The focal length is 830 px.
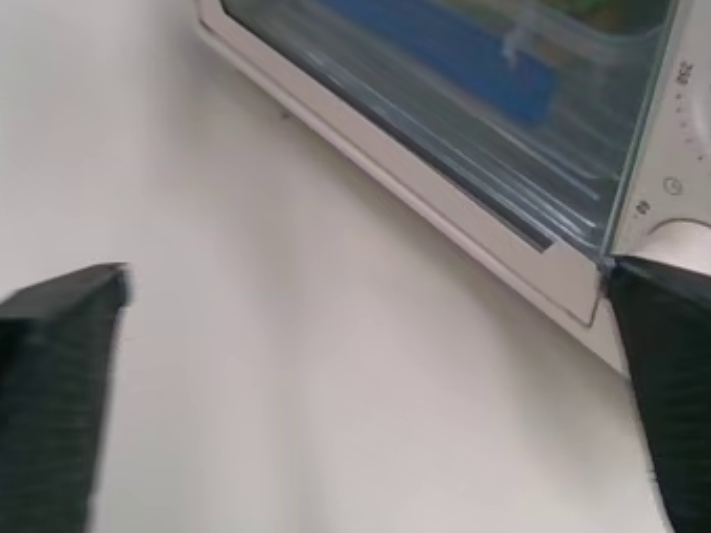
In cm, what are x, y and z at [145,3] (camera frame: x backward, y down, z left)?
(-48.6, -15.9, 12.6)

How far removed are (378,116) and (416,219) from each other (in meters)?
0.048

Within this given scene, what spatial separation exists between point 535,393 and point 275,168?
0.160m

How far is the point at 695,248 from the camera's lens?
216mm

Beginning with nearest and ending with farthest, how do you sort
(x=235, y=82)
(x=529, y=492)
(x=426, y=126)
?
(x=529, y=492) < (x=426, y=126) < (x=235, y=82)

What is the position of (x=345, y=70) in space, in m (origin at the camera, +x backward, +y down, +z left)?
(-0.360, -0.087, 0.005)

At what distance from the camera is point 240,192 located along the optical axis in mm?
372

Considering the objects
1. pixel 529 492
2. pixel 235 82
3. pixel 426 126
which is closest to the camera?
pixel 529 492

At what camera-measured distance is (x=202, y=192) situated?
0.374 m

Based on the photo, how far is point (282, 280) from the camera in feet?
1.107

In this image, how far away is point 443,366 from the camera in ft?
1.004

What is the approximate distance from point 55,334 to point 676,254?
18.0cm

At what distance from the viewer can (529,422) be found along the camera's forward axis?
28.8 cm

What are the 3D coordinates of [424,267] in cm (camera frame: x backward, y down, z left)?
(-33.7, 0.0, -2.8)

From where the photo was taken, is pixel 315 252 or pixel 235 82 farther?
pixel 235 82

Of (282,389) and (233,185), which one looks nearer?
(282,389)

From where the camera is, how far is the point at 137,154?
39.5 cm

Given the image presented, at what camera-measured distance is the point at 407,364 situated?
30.8 centimetres

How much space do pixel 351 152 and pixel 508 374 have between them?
11.6 cm

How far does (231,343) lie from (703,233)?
0.574 feet

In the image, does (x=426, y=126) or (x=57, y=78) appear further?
(x=57, y=78)

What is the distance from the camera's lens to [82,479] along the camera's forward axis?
0.270ft

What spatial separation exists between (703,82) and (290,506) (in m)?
0.178
